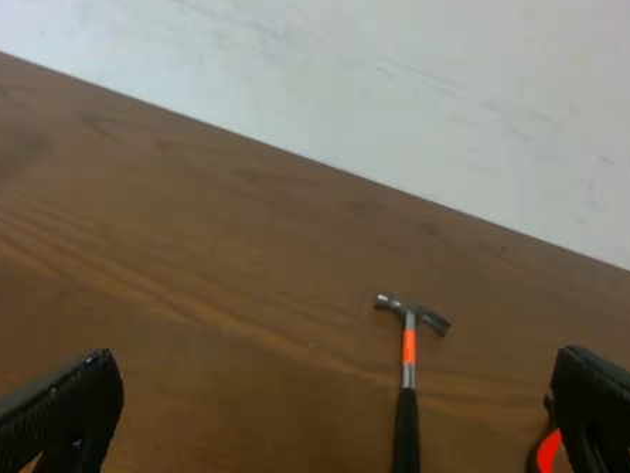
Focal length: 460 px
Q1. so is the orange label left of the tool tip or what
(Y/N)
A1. N.

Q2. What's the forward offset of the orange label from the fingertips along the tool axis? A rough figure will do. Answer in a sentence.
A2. I'd say 23 cm.

